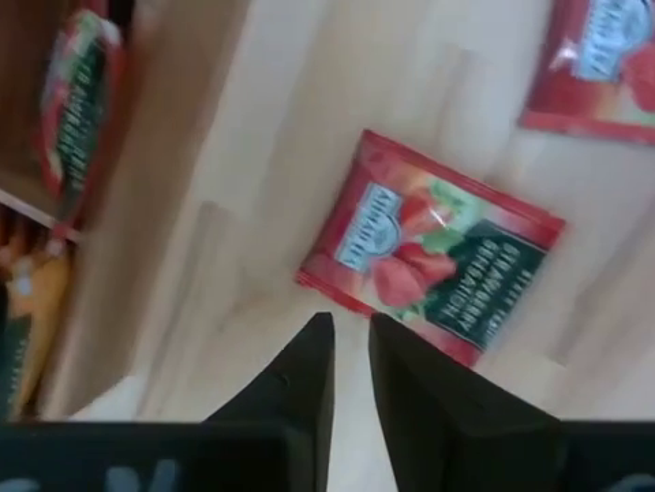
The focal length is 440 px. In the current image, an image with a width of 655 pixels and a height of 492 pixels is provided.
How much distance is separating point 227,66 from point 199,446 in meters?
0.16

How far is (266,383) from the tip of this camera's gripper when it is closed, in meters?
0.04

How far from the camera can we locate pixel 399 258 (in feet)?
0.54

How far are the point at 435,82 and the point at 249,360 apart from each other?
13.3cm

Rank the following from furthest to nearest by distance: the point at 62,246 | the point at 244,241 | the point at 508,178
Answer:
1. the point at 244,241
2. the point at 508,178
3. the point at 62,246

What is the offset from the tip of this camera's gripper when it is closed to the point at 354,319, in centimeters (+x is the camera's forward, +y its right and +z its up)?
(6.8, 0.5, -1.0)

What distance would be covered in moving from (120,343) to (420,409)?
0.18 m

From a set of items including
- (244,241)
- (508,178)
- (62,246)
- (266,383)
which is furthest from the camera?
(244,241)

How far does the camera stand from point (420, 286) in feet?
0.54

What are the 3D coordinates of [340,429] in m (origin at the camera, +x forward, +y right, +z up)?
(0.189, 0.005, -0.078)

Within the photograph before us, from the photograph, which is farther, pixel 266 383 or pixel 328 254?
pixel 328 254

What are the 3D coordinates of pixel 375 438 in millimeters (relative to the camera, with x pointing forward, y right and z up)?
(186, 20, -81)

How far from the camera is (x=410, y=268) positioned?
0.17 meters

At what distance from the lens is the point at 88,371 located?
0.18 metres

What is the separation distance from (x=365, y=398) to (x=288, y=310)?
0.157ft

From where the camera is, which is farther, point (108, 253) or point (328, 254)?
point (328, 254)

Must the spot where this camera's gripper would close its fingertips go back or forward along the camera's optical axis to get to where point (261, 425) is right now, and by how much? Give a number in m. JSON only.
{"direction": "back", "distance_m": 0.074}

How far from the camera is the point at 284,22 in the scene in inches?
6.35

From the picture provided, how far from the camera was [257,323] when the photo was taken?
0.615ft

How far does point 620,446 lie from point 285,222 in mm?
147

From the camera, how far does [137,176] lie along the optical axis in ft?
0.48

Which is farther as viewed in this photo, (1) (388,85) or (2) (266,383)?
(1) (388,85)

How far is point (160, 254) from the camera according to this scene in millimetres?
191

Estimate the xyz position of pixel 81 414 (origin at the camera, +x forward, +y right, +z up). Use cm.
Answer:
(21.7, -12.5, -8.5)

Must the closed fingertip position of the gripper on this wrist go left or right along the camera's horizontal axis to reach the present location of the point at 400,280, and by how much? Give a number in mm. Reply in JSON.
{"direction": "right", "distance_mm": 21}

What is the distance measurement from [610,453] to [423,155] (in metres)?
0.13

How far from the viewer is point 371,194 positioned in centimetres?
16.2
